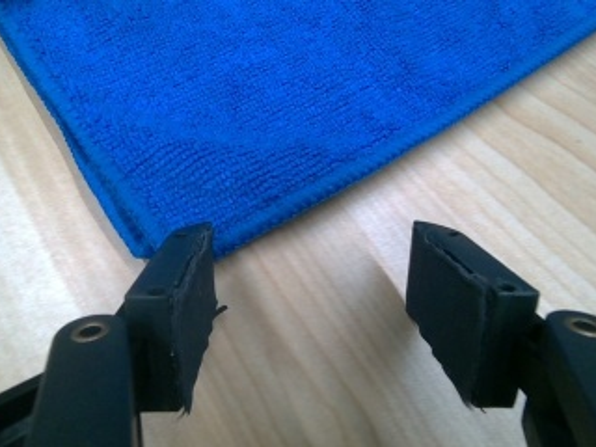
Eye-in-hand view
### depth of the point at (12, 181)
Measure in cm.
Estimated at 11.4cm.

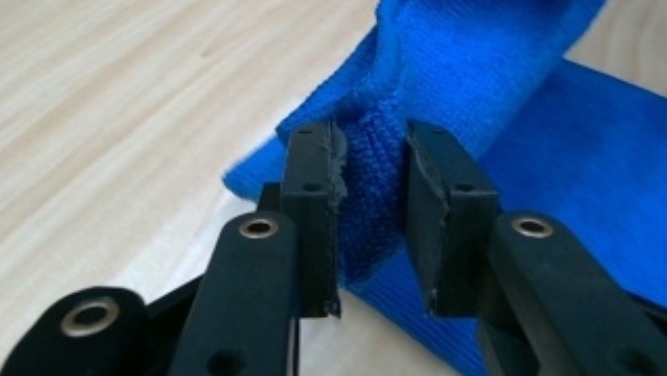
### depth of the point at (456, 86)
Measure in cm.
Estimated at 11.1cm.

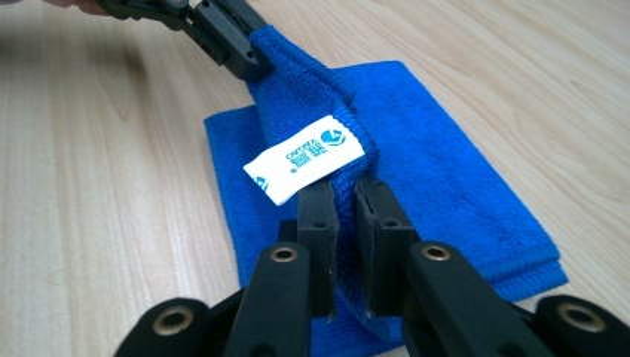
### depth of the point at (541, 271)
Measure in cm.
Estimated at 13.3cm.

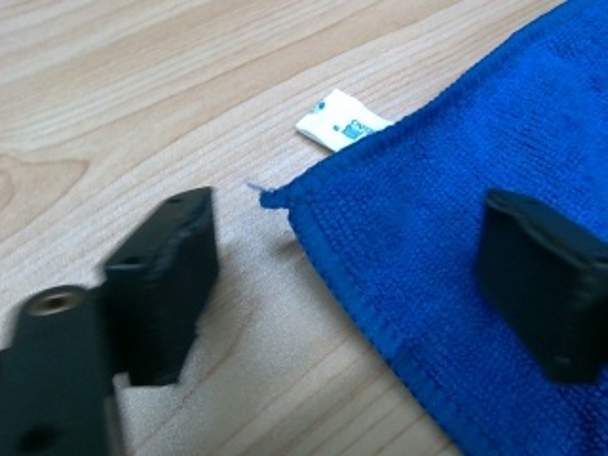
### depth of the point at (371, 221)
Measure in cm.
Estimated at 9.7cm.

